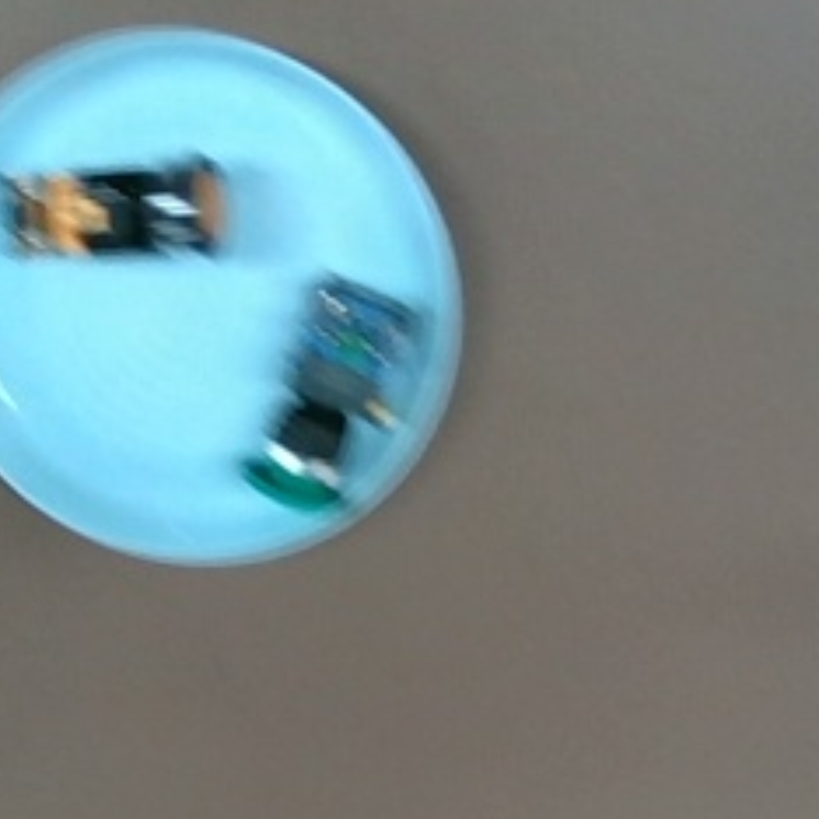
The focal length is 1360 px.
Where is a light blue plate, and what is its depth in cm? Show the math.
Location: (110, 383)
Endpoints: (71, 528), (302, 64)
Apparent size = √((302 - 71)² + (528 - 64)²) = 518 px
Actual size ≈ 18.7 cm
Distance from the camera = focal length × actual size / apparent size = 1360 × 18.7 / 518 = 49.1 cm
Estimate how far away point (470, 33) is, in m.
0.460
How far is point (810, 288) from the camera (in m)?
0.483
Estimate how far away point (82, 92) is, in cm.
46.4
